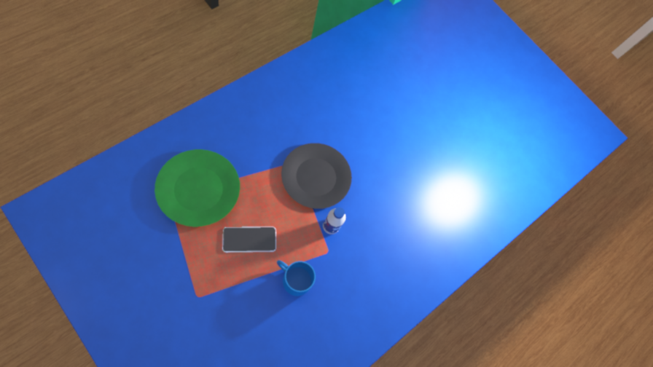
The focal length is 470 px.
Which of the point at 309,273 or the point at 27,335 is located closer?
the point at 309,273

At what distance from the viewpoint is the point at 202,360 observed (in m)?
1.248

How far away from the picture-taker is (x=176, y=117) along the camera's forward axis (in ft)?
4.879

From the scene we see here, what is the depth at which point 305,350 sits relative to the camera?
129.8 centimetres

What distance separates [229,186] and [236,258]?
0.219 metres

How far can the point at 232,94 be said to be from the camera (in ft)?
5.083

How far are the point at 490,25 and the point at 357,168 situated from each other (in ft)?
2.778

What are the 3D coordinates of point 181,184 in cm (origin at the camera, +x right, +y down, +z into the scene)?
(-43.3, 0.3, 140.6)

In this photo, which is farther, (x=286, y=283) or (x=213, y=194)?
(x=213, y=194)

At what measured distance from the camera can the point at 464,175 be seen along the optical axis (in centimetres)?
157.8

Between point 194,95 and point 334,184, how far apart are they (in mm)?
1226

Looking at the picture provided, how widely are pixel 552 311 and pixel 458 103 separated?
1246 millimetres

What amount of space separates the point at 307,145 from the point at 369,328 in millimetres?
586

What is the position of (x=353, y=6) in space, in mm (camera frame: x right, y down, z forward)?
(116, -751, 2005)

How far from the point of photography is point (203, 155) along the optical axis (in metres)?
1.437

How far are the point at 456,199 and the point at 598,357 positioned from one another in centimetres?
134.6

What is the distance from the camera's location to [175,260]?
1.329 meters

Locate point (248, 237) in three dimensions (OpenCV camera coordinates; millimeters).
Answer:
(-229, 156, 1377)

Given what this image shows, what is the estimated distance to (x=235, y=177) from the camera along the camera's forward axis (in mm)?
1425

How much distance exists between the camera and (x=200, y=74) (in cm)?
243.9

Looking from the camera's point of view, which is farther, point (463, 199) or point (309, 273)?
point (463, 199)

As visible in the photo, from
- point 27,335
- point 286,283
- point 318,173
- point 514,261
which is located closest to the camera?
point 286,283

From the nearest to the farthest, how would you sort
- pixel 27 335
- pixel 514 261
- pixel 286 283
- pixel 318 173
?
1. pixel 286 283
2. pixel 318 173
3. pixel 27 335
4. pixel 514 261
